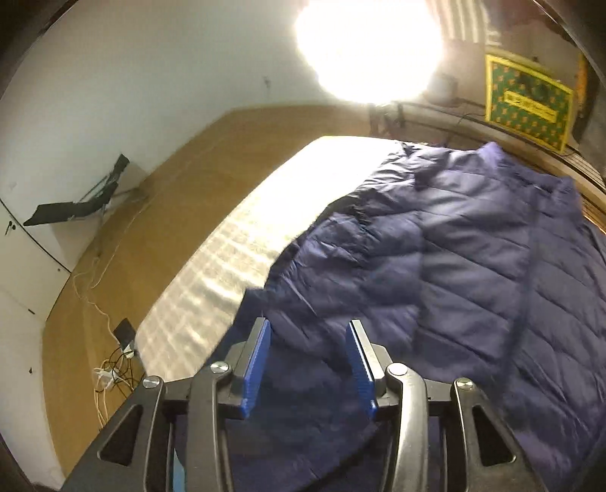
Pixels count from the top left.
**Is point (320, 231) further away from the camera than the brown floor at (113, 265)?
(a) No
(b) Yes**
a

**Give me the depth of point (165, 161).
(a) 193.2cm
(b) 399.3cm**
a

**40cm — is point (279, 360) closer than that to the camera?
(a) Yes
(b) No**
a

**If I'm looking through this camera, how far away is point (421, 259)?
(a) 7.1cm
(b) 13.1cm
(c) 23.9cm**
c

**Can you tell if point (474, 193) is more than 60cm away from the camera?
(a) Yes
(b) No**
b

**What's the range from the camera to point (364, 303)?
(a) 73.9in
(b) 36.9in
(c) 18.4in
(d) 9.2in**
d

